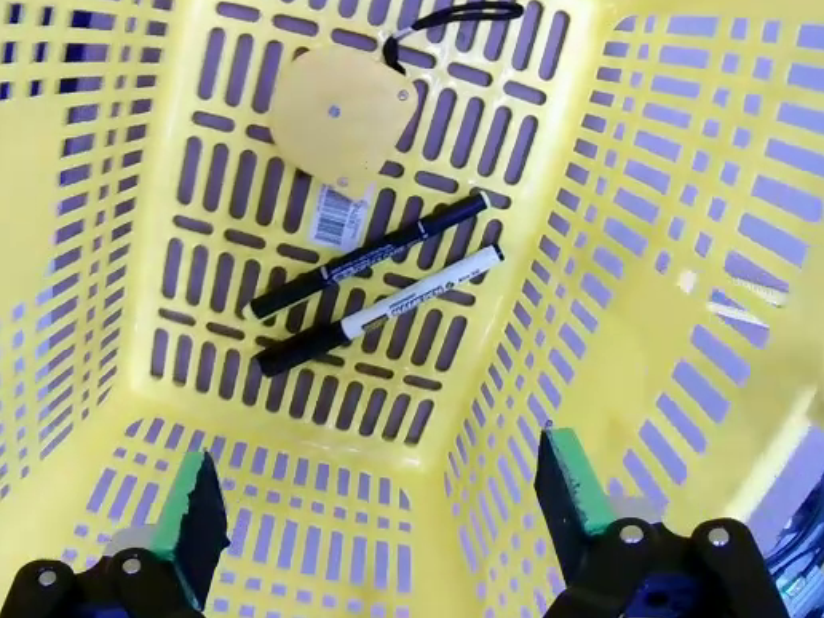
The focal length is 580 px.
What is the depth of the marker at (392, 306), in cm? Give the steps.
True span ≈ 13.6 cm
Edges: (260, 367), (501, 257)
Apparent span = √((501 - 260)² + (367 - 257)²) = 265 px
Depth = focal length · true span / apparent span = 580 · 13.6 / 265 = 29.8 cm
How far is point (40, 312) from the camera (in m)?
0.210
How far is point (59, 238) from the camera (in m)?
0.209
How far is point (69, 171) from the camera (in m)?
0.200
